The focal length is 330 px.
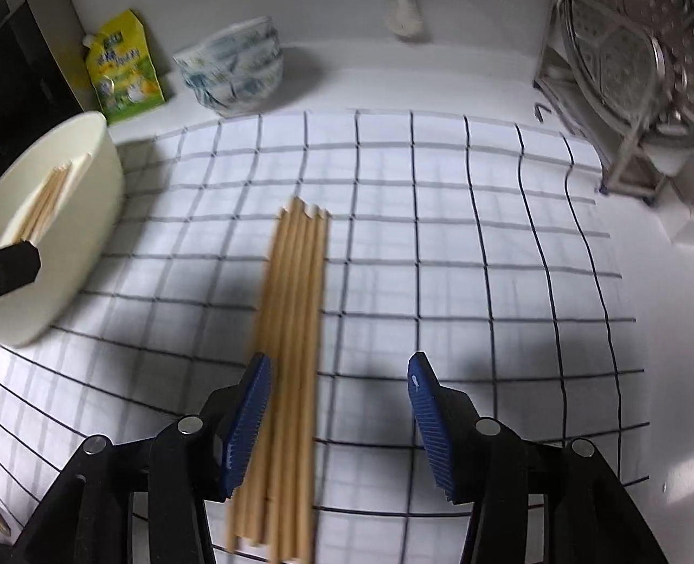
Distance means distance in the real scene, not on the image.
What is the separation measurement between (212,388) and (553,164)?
31.1 centimetres

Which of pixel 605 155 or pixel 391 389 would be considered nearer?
pixel 391 389

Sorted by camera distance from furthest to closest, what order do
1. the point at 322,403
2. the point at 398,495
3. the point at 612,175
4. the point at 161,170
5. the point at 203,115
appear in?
1. the point at 203,115
2. the point at 161,170
3. the point at 612,175
4. the point at 322,403
5. the point at 398,495

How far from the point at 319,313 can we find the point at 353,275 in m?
0.035

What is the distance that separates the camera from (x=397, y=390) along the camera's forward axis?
0.593ft

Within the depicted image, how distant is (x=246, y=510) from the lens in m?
0.147

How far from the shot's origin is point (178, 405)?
18.2cm

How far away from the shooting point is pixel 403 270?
219 millimetres

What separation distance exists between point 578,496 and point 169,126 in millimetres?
494

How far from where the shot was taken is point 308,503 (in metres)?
0.149

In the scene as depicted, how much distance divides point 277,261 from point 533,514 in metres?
0.233

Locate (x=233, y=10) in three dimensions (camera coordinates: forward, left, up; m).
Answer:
(0.310, 0.146, 0.358)

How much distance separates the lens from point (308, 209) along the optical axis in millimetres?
253

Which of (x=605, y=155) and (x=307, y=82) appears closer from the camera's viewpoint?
(x=605, y=155)

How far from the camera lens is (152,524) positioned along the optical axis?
0.042 metres

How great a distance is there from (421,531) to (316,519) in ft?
0.186

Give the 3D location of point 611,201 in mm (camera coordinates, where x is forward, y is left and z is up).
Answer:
(239, -255, 78)

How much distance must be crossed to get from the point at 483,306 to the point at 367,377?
87 millimetres

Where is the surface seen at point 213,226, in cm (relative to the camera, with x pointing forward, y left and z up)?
(25.4, 10.8, 4.5)

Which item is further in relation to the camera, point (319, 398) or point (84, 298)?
point (84, 298)

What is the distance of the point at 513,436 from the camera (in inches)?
2.76

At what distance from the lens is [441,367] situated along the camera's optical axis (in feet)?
0.607

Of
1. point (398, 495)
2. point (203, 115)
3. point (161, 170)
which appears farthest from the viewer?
point (203, 115)
